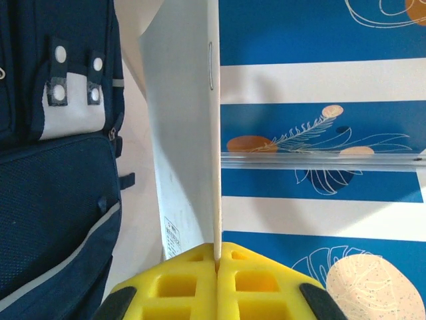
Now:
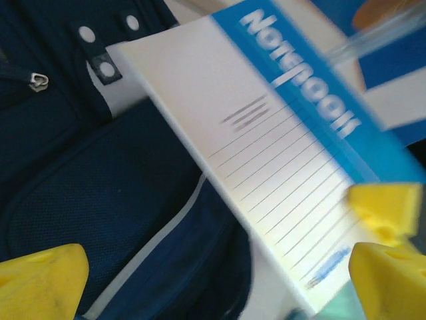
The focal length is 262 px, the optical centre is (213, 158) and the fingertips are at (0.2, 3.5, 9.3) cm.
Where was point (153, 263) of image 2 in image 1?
out of view
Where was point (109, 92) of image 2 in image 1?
[50, 114]
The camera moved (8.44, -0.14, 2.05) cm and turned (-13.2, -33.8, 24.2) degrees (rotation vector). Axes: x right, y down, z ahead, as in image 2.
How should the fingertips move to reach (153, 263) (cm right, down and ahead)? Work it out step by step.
In image 1: out of view, so can't triangulate
Depth ≈ 23.4 cm
Right of the camera = (x - centre x) · depth / focal length = (153 - 213) · 23.4 / 262 = -5.4 cm
Down from the camera = (y - centre y) · depth / focal length = (263 - 158) · 23.4 / 262 = 9.4 cm
From the fingertips = (right, down, depth) - fingertips = (-5.4, 9.4, 23.4) - (0.2, 3.5, 9.3) = (-5.6, 5.9, 14.1) cm
If I closed now, would that point be between the fingertips? no
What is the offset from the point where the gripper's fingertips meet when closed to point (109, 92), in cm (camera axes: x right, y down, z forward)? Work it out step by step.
In image 1: (50, 114)
Lens distortion: small
With the camera's turn undone = (50, 114) rotated by (13.2, 33.8, -24.2) degrees = (201, 95)
Shift in x = 201 - 109 = 92 px
Pixels from centre = 201 - 213 = -12 px
Depth = (focal length · move right - pixels from centre · move ahead) / shift = (262 · 8.44 - (-12) · 2.05) / 92 = (2211.28 - (-24.6)) / 92 = 2235.88 / 92 = 24.3 cm
Right of the camera = (x - centre x) · depth / focal length = (109 - 213) · 24.3 / 262 = -9.6 cm
Down from the camera = (y - centre y) · depth / focal length = (92 - 158) · 24.3 / 262 = -6.1 cm
From the fingertips = (right, down, depth) - fingertips = (-9.6, -6.1, 24.3) - (0.2, 3.5, 9.3) = (-9.8, -9.6, 15.0) cm
If I closed now, would that point be between the fingertips? no
